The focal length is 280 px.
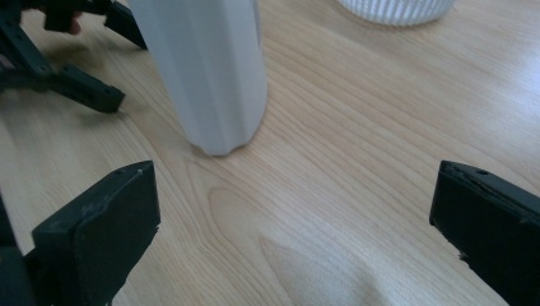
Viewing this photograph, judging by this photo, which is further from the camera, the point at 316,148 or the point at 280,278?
the point at 316,148

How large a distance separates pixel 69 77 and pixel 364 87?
8.08 inches

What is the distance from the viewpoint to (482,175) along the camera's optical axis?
0.233ft

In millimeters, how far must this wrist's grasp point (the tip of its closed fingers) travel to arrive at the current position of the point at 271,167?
62

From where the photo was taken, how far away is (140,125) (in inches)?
7.98

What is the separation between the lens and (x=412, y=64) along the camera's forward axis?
222mm

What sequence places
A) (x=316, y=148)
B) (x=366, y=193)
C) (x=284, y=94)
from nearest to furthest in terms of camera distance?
(x=366, y=193), (x=316, y=148), (x=284, y=94)

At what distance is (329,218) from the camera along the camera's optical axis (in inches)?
5.97

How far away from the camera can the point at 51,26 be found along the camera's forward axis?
223mm

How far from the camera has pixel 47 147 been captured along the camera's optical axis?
197 mm

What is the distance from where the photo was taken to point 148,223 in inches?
3.04

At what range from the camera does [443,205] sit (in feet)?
0.259

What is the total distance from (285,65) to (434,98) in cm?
11.5

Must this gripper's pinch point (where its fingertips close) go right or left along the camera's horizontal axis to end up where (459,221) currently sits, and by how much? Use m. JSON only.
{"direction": "right", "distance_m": 0.042}

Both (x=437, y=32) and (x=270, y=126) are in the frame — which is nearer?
(x=270, y=126)

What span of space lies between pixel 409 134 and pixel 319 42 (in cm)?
11.8

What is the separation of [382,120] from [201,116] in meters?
0.121

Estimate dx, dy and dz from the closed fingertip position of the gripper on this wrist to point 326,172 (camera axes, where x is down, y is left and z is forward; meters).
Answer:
(0.006, -0.026, 0.056)

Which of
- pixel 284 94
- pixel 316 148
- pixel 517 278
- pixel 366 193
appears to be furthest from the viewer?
pixel 284 94

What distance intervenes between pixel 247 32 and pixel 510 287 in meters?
0.135

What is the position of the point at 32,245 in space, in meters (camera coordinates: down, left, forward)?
(0.051, 0.130, 0.151)

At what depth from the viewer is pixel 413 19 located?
24.1cm

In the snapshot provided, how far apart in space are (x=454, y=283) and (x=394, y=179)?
59 millimetres

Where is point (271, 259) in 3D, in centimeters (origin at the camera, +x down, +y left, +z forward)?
(5.5, -0.1, 14.1)

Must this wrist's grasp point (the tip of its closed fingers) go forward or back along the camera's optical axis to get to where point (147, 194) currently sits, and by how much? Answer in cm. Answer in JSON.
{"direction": "back", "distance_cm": 3.6}

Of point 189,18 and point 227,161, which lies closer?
point 189,18

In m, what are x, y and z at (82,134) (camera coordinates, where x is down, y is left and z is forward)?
(-0.013, 0.138, 0.202)
